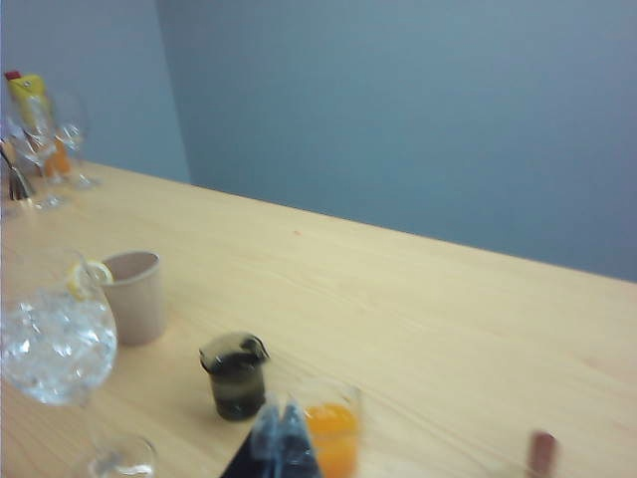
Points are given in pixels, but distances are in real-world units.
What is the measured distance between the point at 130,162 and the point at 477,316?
224.6 centimetres

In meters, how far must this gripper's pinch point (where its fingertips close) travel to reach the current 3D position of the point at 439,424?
0.368

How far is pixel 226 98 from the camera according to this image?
90.29 inches

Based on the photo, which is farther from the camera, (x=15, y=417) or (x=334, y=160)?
(x=334, y=160)

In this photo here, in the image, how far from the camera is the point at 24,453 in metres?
0.407

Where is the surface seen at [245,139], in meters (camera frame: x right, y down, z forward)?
(-0.407, -0.504, 2.335)

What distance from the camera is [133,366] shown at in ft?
1.654

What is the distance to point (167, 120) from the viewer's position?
2.533 metres

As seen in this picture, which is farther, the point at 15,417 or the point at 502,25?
the point at 502,25

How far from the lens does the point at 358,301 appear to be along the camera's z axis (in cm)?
59.9

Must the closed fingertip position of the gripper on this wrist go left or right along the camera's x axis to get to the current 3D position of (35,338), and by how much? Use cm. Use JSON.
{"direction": "left", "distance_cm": 18.1}

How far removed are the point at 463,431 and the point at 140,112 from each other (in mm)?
2392

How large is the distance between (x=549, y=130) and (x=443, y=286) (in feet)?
3.688

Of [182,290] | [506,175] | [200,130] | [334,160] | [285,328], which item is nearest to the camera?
[285,328]

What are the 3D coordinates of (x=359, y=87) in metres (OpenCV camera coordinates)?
(0.143, -0.605, 1.823)

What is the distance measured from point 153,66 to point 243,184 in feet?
2.500

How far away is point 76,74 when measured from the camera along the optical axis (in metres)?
2.045

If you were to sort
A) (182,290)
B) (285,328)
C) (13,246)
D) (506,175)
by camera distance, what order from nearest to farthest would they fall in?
(285,328), (182,290), (13,246), (506,175)

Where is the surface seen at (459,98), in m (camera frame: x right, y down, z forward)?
(0.480, -0.496, 1.615)

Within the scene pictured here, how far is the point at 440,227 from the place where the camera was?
187.1 centimetres

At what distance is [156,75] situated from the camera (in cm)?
241.4

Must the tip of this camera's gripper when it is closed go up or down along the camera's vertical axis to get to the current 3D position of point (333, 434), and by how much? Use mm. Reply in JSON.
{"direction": "down", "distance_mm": 120}

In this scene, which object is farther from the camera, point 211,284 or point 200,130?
point 200,130

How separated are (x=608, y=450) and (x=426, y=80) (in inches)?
58.37

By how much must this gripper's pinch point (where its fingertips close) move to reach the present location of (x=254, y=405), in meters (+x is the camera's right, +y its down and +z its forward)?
(-0.058, 0.123, 0.337)

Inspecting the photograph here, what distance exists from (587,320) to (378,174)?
1443 mm

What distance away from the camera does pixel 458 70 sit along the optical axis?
1579 millimetres
